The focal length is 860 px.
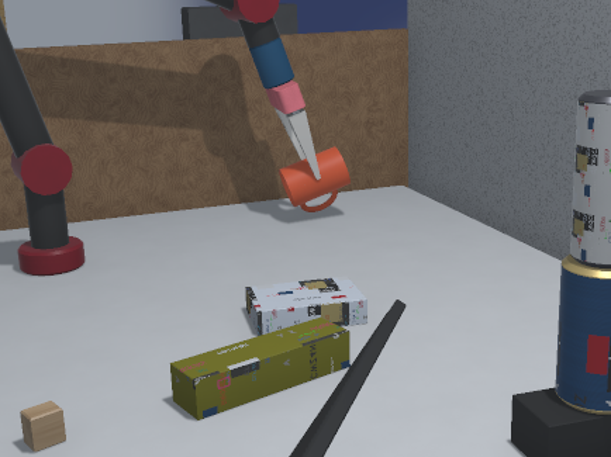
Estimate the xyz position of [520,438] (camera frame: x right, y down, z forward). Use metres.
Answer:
(0.182, 0.178, 0.730)

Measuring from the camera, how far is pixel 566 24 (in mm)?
1170

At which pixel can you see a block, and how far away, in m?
(42, 426), 0.757 m

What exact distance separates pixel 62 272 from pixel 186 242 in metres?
0.211

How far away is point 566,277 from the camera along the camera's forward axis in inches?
27.03

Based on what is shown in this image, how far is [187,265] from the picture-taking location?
1254 mm

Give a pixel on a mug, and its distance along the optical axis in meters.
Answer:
[311,187], 1.412 meters

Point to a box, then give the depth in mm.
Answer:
(306, 304), 998 mm

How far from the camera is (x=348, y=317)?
39.71 inches

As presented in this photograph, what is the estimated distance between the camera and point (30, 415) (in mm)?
755

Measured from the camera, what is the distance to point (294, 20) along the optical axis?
2124 millimetres

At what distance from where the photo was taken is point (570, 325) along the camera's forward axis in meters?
0.690

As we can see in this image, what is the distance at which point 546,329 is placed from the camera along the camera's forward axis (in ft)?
3.219

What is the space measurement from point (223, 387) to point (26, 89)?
0.584 m

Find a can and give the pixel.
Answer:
(600, 336)

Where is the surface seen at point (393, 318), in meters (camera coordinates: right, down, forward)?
(0.056, 0.057, 0.546)
